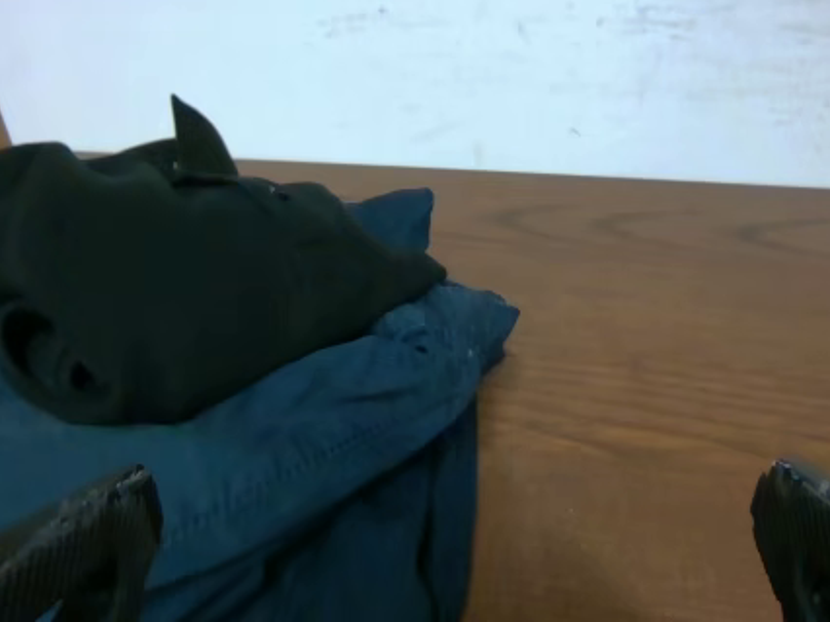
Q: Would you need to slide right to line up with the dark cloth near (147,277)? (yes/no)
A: No.
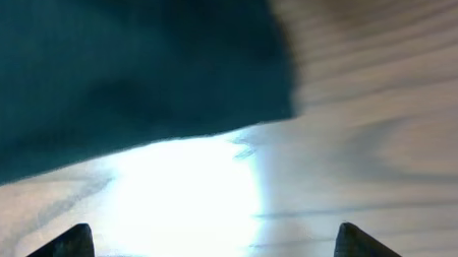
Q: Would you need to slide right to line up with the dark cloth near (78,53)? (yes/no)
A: No.
